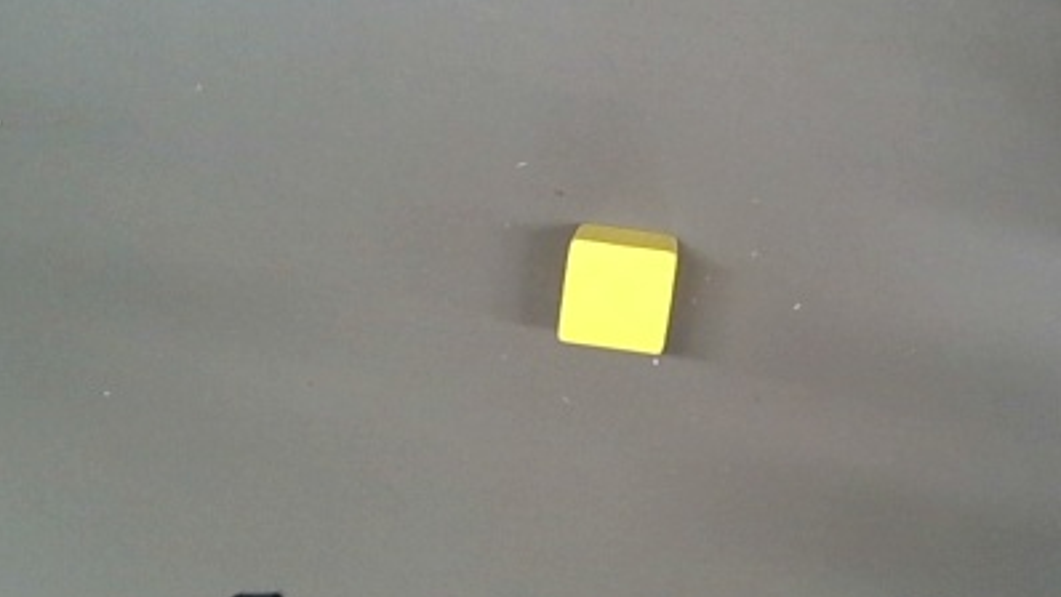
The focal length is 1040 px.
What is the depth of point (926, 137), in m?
0.511
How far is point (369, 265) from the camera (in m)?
0.527
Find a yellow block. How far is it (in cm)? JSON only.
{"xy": [617, 299], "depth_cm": 48.7}
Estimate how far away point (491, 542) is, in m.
0.554
